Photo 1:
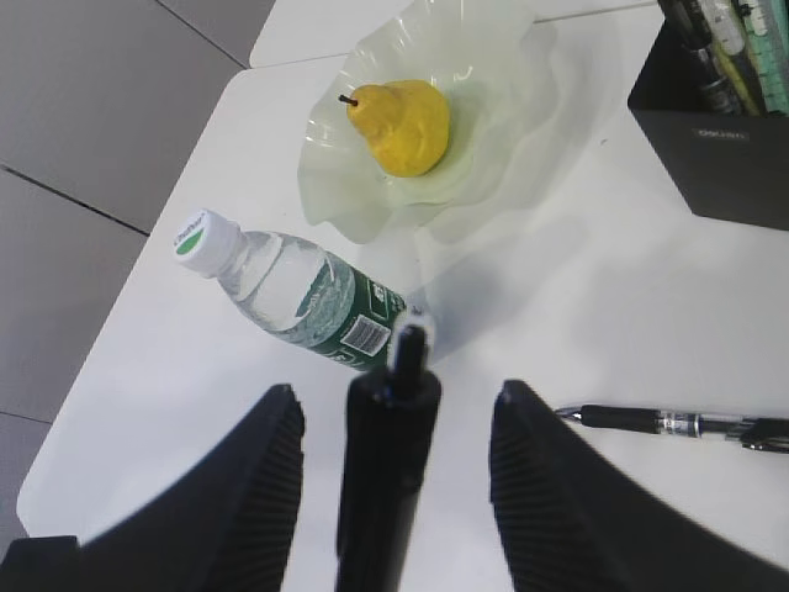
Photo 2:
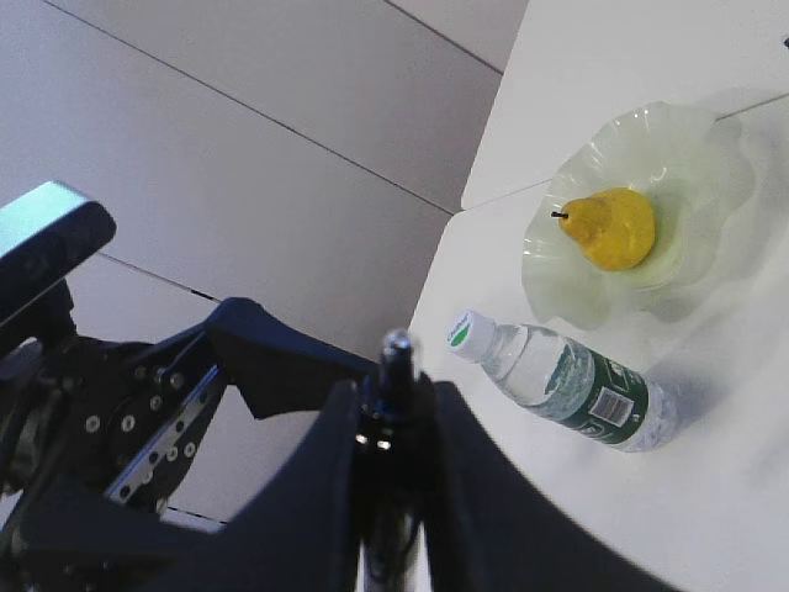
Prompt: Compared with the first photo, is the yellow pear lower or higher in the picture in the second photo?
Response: Lower

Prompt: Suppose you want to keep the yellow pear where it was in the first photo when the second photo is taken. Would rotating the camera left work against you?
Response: Yes

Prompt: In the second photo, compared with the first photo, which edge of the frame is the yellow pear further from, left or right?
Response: Left

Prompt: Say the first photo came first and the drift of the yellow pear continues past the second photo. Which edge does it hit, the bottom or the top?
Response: The bottom

